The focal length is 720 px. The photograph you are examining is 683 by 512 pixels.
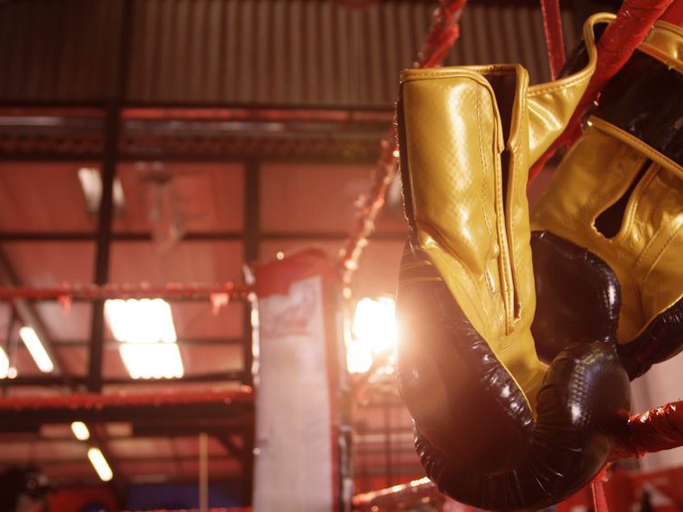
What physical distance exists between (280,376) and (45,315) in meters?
4.63

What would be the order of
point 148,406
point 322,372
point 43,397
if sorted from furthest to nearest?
point 148,406 → point 43,397 → point 322,372

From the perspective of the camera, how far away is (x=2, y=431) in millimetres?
4108

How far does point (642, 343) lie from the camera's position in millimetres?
796

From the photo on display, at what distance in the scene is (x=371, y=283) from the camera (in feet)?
17.9

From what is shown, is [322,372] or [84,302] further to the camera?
[84,302]

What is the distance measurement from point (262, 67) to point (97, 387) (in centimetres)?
242

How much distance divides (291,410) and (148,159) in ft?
11.5

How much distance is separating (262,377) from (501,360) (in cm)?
126

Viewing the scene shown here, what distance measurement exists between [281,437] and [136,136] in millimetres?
3532

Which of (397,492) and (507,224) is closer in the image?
(507,224)

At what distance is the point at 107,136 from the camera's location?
4.78 m

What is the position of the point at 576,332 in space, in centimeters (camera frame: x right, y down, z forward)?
(26, 8, 78)

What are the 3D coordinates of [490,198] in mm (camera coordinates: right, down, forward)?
(149, -58, 716)

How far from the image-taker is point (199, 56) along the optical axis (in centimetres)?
511

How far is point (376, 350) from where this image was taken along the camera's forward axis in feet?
6.79

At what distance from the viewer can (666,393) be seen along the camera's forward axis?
5.18 m

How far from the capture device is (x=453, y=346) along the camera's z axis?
64 cm

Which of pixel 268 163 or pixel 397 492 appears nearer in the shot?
pixel 397 492

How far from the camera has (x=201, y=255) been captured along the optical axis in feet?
17.6

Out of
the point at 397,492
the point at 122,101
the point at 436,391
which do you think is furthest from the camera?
the point at 122,101

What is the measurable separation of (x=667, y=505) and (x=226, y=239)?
353 cm

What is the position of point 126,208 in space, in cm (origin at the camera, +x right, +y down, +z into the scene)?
(-153, -34, 519)
